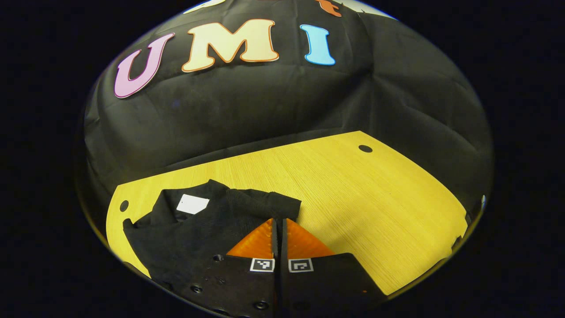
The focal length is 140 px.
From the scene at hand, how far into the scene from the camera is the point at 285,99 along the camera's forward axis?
0.480m

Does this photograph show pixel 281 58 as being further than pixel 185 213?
Yes

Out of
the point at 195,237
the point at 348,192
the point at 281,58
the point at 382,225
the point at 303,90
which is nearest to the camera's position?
the point at 195,237

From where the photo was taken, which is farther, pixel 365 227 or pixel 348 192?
pixel 348 192

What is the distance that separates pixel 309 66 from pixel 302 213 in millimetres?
574

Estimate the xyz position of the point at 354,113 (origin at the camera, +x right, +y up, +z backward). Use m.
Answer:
(0.385, 0.283, -0.637)

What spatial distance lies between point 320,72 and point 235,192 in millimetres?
588

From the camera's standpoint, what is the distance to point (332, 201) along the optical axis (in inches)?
10.41

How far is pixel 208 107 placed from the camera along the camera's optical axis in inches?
15.16

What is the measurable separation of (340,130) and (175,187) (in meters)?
0.746

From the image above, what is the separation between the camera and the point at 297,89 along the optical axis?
1.559ft

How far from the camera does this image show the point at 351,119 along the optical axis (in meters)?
0.649

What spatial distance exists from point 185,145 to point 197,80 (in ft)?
0.864

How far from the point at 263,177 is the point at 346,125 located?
0.574 m

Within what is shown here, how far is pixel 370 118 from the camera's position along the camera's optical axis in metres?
0.665

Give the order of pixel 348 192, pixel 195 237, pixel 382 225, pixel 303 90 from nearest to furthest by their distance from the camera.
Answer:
pixel 195 237 < pixel 382 225 < pixel 348 192 < pixel 303 90

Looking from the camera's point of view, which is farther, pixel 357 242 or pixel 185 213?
pixel 185 213

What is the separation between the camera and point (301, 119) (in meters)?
0.557

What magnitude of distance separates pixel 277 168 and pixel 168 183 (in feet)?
0.993

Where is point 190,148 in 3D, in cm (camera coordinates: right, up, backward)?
(-33.1, 5.0, -42.2)

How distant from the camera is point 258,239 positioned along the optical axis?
93 millimetres

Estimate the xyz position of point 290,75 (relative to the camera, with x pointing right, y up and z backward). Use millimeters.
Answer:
(31, 359, -432)

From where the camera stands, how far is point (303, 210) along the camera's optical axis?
0.815 ft
